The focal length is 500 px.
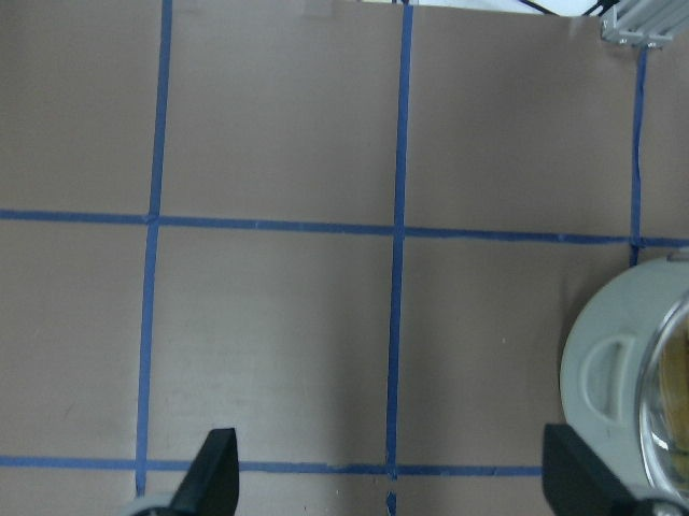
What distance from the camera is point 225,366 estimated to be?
0.483 m

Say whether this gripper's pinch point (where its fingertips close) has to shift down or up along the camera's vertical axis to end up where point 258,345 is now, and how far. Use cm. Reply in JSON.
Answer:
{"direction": "down", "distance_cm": 2.6}

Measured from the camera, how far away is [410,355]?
49.3cm

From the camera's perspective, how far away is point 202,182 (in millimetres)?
490

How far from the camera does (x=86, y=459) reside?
471 millimetres

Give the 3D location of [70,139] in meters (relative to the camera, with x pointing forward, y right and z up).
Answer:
(0.484, -0.269, 0.118)

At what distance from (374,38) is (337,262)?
0.760 feet

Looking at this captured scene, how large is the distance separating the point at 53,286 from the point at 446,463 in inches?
16.41

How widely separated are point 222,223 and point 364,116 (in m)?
0.177

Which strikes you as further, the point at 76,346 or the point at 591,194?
the point at 591,194

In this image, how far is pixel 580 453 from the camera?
0.126m

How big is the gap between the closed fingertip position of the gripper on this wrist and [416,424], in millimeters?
350

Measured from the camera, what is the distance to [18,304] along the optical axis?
474 millimetres

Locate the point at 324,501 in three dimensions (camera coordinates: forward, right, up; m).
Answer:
(0.481, -0.022, -0.233)

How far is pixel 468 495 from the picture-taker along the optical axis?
489 mm

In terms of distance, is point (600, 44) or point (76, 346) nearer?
point (76, 346)

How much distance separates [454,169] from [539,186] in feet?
0.292

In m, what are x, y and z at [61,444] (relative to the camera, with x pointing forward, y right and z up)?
(0.470, -0.270, -0.175)

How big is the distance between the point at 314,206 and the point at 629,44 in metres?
0.370

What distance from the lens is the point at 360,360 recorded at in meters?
0.490

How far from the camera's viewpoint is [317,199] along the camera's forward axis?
49.5 centimetres

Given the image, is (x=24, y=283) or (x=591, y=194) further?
(x=591, y=194)

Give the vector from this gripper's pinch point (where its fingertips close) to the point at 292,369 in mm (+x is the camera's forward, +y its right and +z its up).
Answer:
(326, -66, -49)

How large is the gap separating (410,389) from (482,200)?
203mm

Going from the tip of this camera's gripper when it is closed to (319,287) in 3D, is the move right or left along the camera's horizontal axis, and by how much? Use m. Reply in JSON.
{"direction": "left", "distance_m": 0.040}
